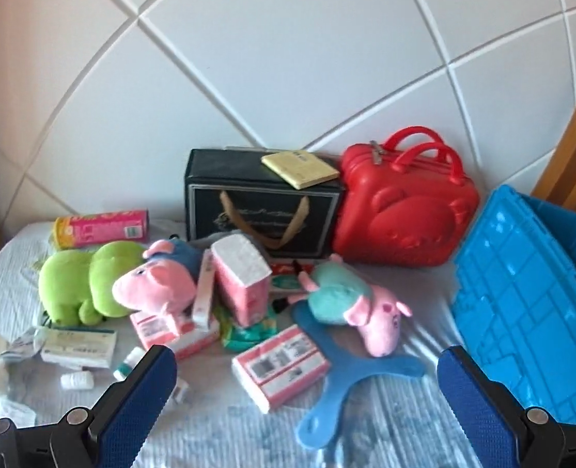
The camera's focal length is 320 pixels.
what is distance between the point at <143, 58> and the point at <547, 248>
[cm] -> 71.4cm
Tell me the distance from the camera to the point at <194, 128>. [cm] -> 57.4cm
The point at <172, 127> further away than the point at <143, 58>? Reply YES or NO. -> YES
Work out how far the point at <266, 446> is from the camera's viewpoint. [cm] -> 37.3cm
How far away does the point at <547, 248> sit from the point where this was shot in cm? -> 34.0cm
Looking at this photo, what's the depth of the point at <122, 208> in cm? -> 65.8cm
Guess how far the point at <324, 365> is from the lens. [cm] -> 43.8cm
